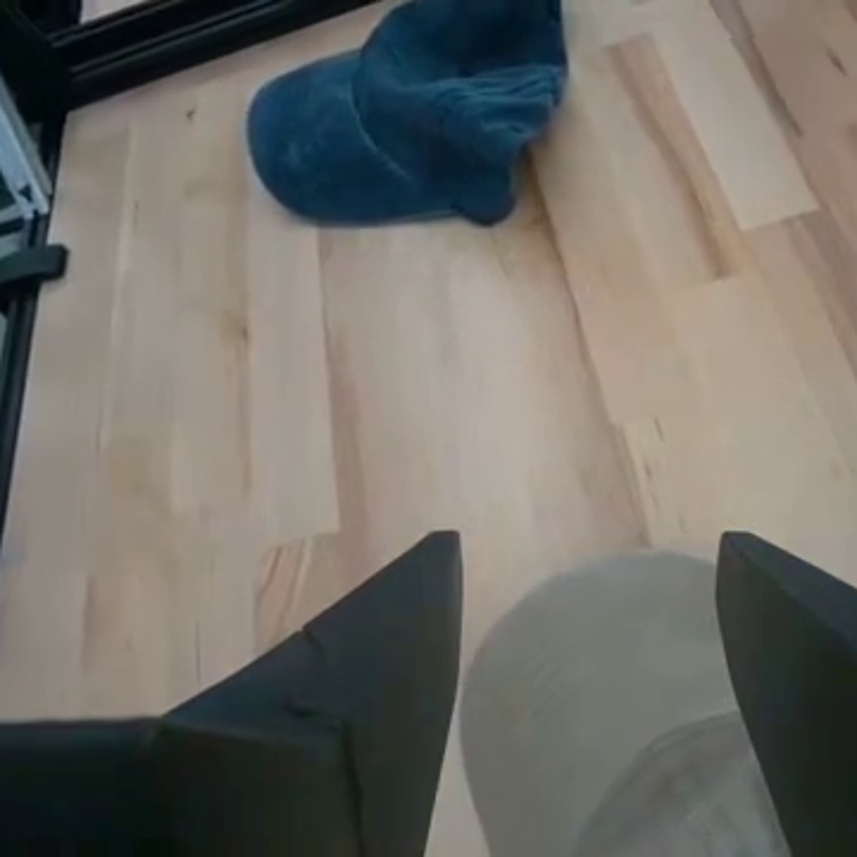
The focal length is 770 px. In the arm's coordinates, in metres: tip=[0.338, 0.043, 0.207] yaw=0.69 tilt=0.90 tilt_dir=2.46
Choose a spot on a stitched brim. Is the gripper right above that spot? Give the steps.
Stitched brim: pixel (327, 174)
Going straight down, the gripper lands at: (680, 739)
Error right in the image ≈ -0.176 m
Error up in the image ≈ 0.316 m
Image right, in the arm's axes = (cos(yaw), sin(yaw)) = (cos(0.69), sin(0.69)) = (0.771, 0.637)
Image up, in the arm's axes = (-sin(yaw), cos(yaw)) = (-0.637, 0.771)
Move = error right × image right + error up × image up = -0.176 × (0.771, 0.637) + 0.316 × (-0.637, 0.771) = (-0.337, 0.132) m
Target = tip + move = (0.338, 0.043) + (-0.337, 0.132) = (0.001, 0.175) m
Length of the move = √((-0.337)² + 0.132²) = 0.362 m
Lined up (within 0.02 m)? 0.362 ≥ 0.02, so no
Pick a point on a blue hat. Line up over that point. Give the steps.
Blue hat: pixel (391, 129)
Going straight down, the gripper lands at: (680, 739)
Error right in the image ≈ -0.129 m
Error up in the image ≈ 0.322 m
Image right, in the arm's axes = (cos(yaw), sin(yaw)) = (cos(0.69), sin(0.69)) = (0.771, 0.637)
Image up, in the arm's axes = (-sin(yaw), cos(yaw)) = (-0.637, 0.771)
Move = error right × image right + error up × image up = -0.129 × (0.771, 0.637) + 0.322 × (-0.637, 0.771) = (-0.305, 0.166) m
Target = tip + move = (0.338, 0.043) + (-0.305, 0.166) = (0.033, 0.209) m
Length of the move = √((-0.305)² + 0.166²) = 0.347 m
Lined up already (within 0.02 m)? 0.347 ≥ 0.02, so no
